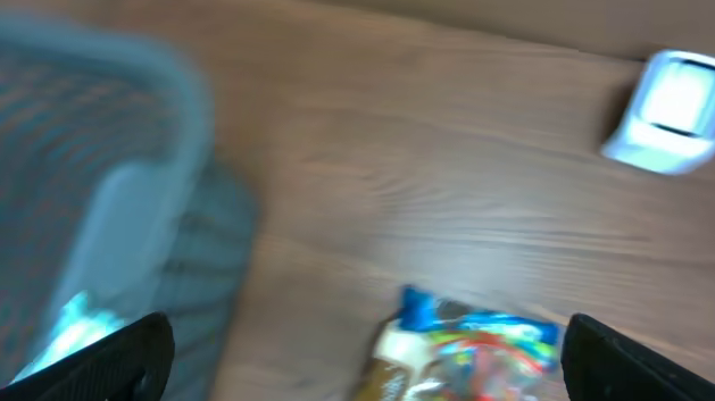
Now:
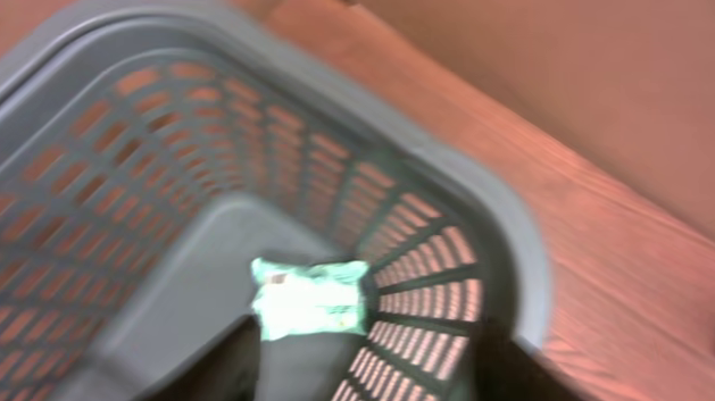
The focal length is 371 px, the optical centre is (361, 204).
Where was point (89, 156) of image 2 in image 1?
out of view
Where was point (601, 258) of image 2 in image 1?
[463, 104]
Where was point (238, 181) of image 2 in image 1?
[104, 150]
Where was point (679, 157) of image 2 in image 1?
out of view
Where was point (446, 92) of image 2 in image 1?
[281, 12]
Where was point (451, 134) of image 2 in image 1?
[295, 47]
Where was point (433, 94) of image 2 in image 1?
[270, 19]
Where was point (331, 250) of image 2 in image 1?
hidden
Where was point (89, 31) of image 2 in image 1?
out of view
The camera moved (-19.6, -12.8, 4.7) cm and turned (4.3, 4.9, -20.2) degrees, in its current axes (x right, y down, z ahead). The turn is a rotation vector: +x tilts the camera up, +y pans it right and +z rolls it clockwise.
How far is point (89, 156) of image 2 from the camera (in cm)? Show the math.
In image 1: out of view, so can't triangulate
Depth by eye ≈ 23.9 cm
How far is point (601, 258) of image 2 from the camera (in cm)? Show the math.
In image 1: (463, 104)
Lens distortion: small
Without the rotation = (463, 104) rotated by (-4.3, -4.9, 20.2) degrees = (451, 169)
Parallax in x = 451 - 601 = -150 px
Pixels from centre = 451 - 361 = 90 px
Depth = (focal length × move right - pixels from centre × move ahead) / parallax = (371 × (-19.6) - 90 × 4.7) / (-150) = (-7271.6 - 423) / (-150) = -7694.6 / (-150) = 51.3 cm
